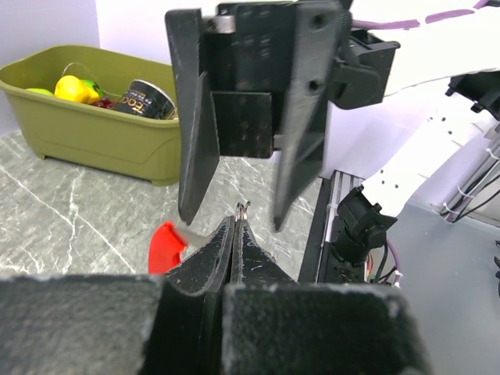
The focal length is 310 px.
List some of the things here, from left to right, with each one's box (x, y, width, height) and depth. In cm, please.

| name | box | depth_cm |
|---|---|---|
| olive green plastic bin | [0, 45, 180, 141] | 56.9 |
| black cup | [113, 80, 63, 40] | 58.9 |

